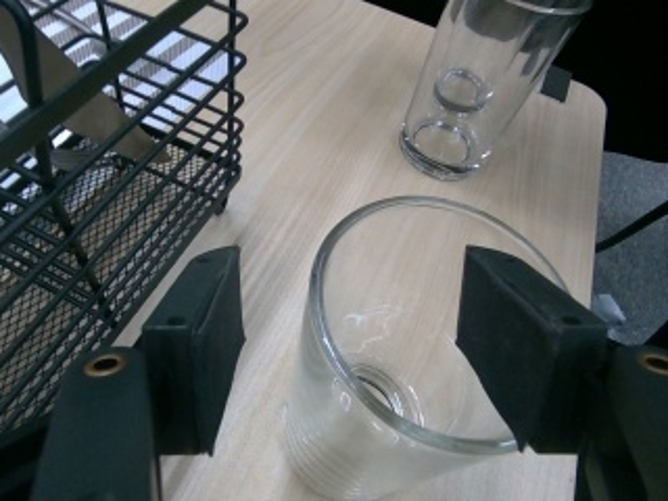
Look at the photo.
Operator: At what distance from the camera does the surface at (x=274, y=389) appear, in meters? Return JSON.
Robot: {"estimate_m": 0.195}
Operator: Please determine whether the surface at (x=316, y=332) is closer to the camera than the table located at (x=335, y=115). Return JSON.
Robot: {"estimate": true}
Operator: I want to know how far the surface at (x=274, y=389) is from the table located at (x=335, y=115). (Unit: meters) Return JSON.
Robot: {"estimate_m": 0.189}
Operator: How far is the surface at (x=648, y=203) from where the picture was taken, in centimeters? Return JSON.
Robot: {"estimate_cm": 134.6}
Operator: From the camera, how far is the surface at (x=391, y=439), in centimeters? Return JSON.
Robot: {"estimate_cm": 9.0}
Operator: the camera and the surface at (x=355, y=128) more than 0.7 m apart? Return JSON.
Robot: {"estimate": false}
